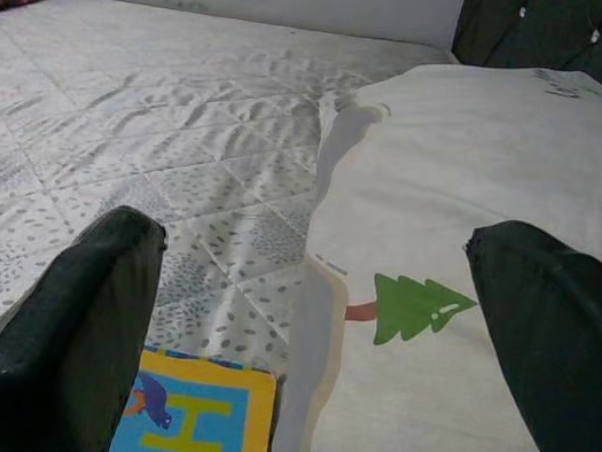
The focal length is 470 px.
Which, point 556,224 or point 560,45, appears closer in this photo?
point 556,224

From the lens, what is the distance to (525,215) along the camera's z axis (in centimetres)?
23.3

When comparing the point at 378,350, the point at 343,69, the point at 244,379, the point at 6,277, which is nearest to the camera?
the point at 378,350

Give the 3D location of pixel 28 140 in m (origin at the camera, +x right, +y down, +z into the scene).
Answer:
(-0.334, -0.104, 0.557)

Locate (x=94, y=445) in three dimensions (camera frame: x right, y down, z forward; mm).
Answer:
(-30, 32, 68)

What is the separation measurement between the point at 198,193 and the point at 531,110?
33.0 centimetres

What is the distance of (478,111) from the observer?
1.103 ft

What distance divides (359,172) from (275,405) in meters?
0.165

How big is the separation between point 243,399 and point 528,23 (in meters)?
0.794

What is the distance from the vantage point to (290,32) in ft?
4.023

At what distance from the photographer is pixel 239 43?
1085 millimetres

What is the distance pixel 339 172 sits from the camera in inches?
13.77

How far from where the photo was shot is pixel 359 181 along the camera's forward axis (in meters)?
0.318

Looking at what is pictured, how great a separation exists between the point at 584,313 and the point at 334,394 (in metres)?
0.148

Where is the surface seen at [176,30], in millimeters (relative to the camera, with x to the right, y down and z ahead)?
(-302, -471, 1108)

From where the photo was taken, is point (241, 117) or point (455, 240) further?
point (241, 117)

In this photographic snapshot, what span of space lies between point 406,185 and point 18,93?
2.125 feet

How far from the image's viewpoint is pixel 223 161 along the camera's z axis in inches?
22.96

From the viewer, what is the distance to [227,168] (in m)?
0.571

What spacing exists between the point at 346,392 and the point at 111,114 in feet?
1.931

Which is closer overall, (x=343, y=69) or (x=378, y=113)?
(x=378, y=113)

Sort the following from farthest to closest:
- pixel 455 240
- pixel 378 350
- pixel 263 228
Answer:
pixel 263 228
pixel 455 240
pixel 378 350

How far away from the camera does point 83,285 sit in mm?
66
